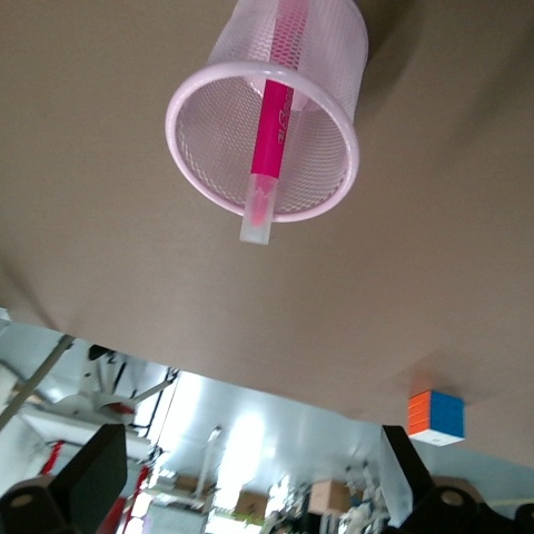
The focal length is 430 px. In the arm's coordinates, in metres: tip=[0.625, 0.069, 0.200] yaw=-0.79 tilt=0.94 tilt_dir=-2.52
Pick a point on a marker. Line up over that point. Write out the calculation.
Marker: pixel (277, 122)
Spot straight below the gripper: (308, 192)
Error right in the image ≈ -0.019 m
Error up in the image ≈ 0.032 m
Image right, in the arm's axes = (cos(yaw), sin(yaw)) = (cos(-0.79), sin(-0.79)) = (0.704, -0.710)
Image up, in the arm's axes = (-sin(yaw), cos(yaw)) = (0.710, 0.704)
Move = error right × image right + error up × image up = -0.019 × (0.704, -0.710) + 0.032 × (0.710, 0.704) = (0.009, 0.036) m
Target = tip + move = (0.625, 0.069) + (0.009, 0.036) = (0.634, 0.105) m
Length of the move = √(0.009² + 0.036²) = 0.037 m
Lined up before the move (within 0.02 m)? 0.037 ≥ 0.02, so no
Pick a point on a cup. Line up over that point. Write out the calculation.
Cup: pixel (329, 50)
Spot straight below the gripper: (308, 192)
Error right in the image ≈ 0.003 m
Error up in the image ≈ 0.066 m
Image right, in the arm's axes = (cos(yaw), sin(yaw)) = (cos(-0.79), sin(-0.79)) = (0.704, -0.710)
Image up, in the arm's axes = (-sin(yaw), cos(yaw)) = (0.710, 0.704)
Move = error right × image right + error up × image up = 0.003 × (0.704, -0.710) + 0.066 × (0.710, 0.704) = (0.049, 0.044) m
Target = tip + move = (0.625, 0.069) + (0.049, 0.044) = (0.674, 0.113) m
Length of the move = √(0.049² + 0.044²) = 0.066 m
Lined up before the move (within 0.02 m)? 0.066 ≥ 0.02, so no
